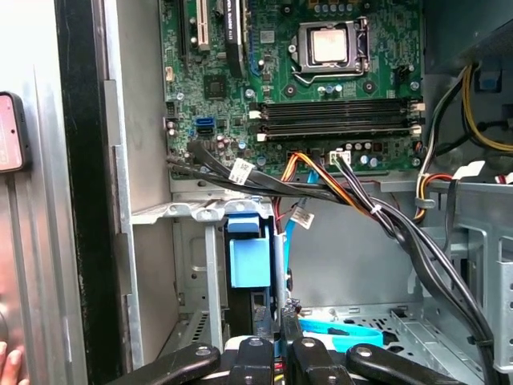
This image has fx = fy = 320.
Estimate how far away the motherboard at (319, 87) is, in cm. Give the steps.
Physical size: about 24.2 cm
Edge pixels: (165, 87), (420, 87)
Apparent size = 420 - 165 = 255 px
Depth = focal length * physical size / apparent size = 320 * 24.2 / 255 = 30.4 cm
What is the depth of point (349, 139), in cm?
30.0
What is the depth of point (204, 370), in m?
0.097
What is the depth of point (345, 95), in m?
0.300
